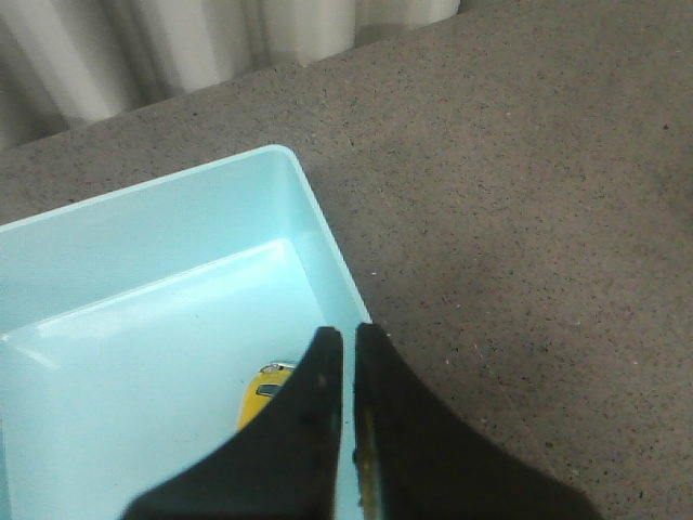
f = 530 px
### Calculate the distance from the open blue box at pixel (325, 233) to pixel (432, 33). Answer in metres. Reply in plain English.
As the crow flies, the open blue box at pixel (325, 233) to pixel (432, 33) is 0.310 metres.

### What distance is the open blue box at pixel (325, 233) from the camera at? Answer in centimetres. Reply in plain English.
The estimated depth of the open blue box at pixel (325, 233) from the camera is 30.1 centimetres.

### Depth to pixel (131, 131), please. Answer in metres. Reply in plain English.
Along the camera's viewing axis, pixel (131, 131) is 0.447 metres out.

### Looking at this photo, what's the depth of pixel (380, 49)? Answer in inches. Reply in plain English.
The camera is separated from pixel (380, 49) by 20.0 inches.

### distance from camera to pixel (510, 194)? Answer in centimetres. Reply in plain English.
From where the picture was taken, pixel (510, 194) is about 43.6 centimetres away.

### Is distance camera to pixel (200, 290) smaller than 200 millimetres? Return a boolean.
False

